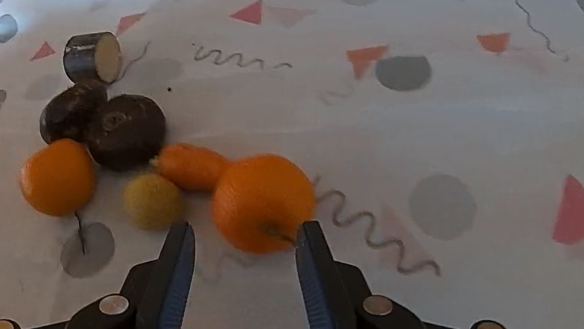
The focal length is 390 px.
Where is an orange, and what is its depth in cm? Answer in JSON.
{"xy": [260, 201], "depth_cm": 13.4}
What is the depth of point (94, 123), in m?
0.19
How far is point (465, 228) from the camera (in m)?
0.14
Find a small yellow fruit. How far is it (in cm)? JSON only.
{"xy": [153, 201], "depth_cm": 16.0}
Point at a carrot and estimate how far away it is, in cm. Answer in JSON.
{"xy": [195, 167], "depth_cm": 17.0}
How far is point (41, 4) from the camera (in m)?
0.33
